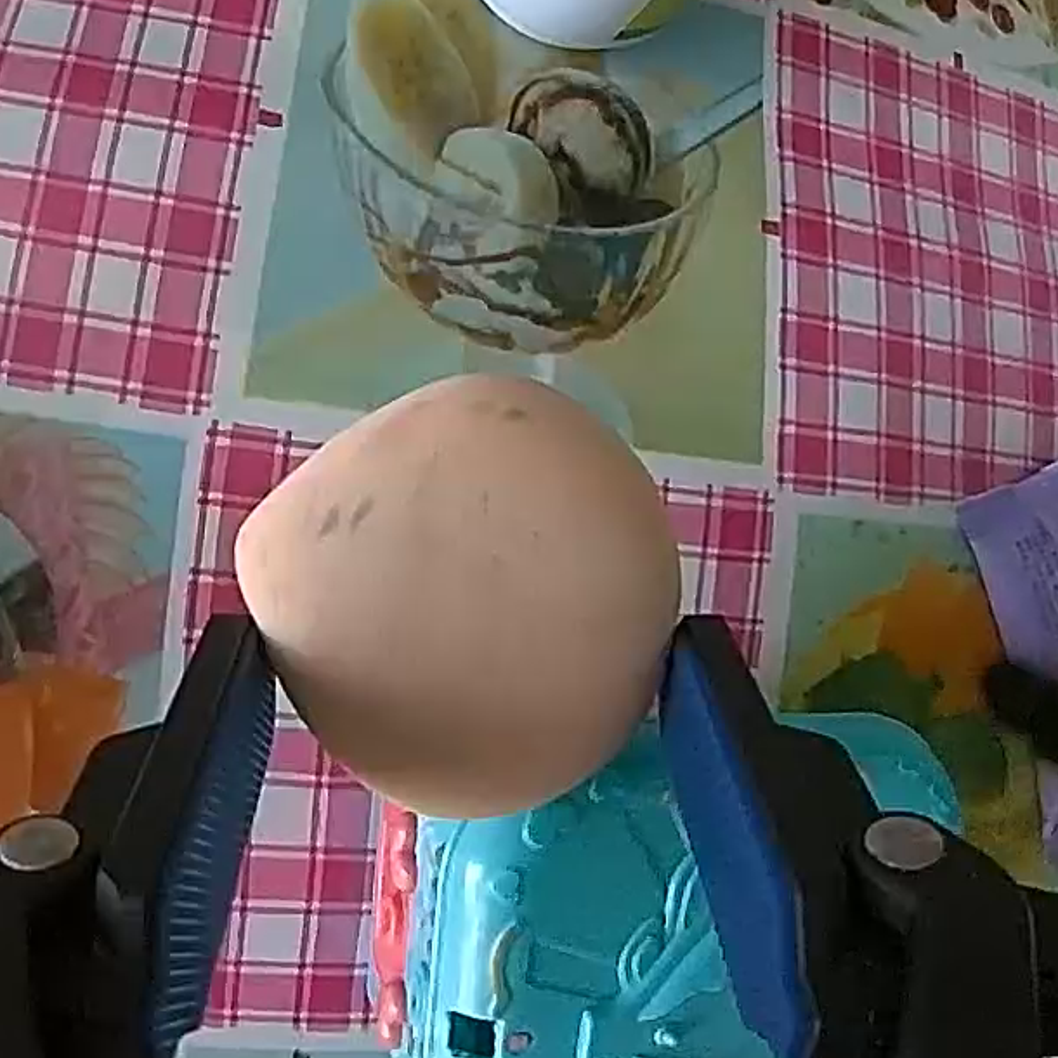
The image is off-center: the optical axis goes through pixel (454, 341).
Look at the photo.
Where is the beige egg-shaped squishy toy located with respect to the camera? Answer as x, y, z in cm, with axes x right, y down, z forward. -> 0.1, 1.9, 10.3
